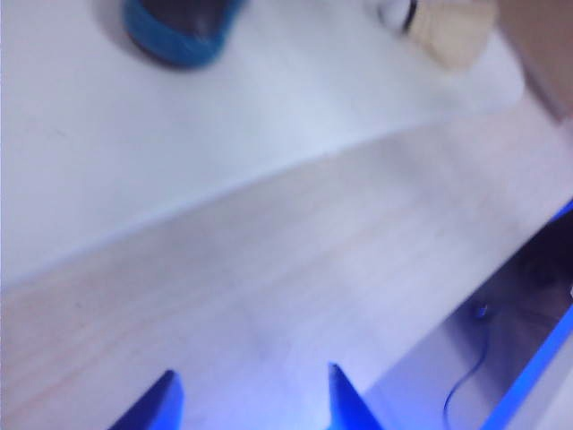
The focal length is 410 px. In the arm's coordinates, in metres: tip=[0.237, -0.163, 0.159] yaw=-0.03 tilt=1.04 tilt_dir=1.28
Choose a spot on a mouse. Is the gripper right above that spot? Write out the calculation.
Mouse: pixel (179, 32)
Where the gripper would land: (155, 403)
Offset right in the image: about -0.031 m, ignoring height (the point only appears right of the landing spot because of the viewpoint)
Offset up in the image: about 0.167 m
Image right, in the arm's axes = (cos(yaw), sin(yaw)) = (cos(-0.03), sin(-0.03)) = (1.000, -0.030)
Image up, in the arm's axes = (-sin(yaw), cos(yaw)) = (0.030, 1.000)
Move = offset right * image right + offset up * image up = -0.031 * (1.000, -0.030) + 0.167 * (0.030, 1.000) = (-0.026, 0.168) m
New position = tip + move = (0.237, -0.163) + (-0.026, 0.168) = (0.211, 0.005) m
Length of the move = sqrt((-0.026)^2 + 0.168^2) = 0.170 m
Lined up (within 0.02 m)? 0.170 >= 0.02, so no
